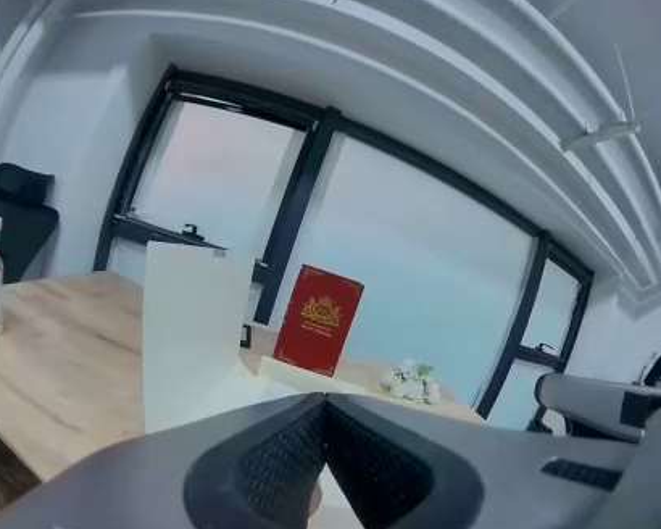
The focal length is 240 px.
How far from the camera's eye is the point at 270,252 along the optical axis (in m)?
1.123

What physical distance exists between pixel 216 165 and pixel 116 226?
604 mm

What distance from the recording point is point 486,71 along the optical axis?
2.553 feet

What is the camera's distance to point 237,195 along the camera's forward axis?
114.8 cm

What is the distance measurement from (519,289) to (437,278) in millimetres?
752

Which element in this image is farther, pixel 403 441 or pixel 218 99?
pixel 218 99

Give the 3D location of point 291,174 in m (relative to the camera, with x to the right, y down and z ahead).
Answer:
(-0.188, -0.433, 1.135)

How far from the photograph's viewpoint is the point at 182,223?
43.59 inches

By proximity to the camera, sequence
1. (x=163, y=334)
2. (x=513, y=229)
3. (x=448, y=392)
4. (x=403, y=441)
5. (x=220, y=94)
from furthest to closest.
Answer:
(x=513, y=229)
(x=220, y=94)
(x=448, y=392)
(x=163, y=334)
(x=403, y=441)

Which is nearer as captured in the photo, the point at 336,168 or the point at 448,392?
the point at 448,392

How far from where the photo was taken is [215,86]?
102.9cm

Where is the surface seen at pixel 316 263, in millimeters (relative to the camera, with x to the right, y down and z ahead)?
(-70, -4, 1234)

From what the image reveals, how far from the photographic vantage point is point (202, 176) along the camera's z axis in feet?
3.634

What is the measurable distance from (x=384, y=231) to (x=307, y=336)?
2.758 ft

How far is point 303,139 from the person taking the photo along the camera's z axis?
1.178m

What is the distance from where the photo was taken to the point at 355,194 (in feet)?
4.135

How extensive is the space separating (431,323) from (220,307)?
4.278ft

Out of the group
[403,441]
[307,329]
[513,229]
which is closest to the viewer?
[403,441]

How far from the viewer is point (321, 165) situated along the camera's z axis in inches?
44.62

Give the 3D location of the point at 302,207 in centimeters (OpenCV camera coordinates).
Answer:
(-13.1, -26.9, 112.4)

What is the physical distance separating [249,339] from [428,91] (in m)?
1.262

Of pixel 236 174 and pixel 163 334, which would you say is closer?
pixel 163 334

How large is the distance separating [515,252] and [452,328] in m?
0.720
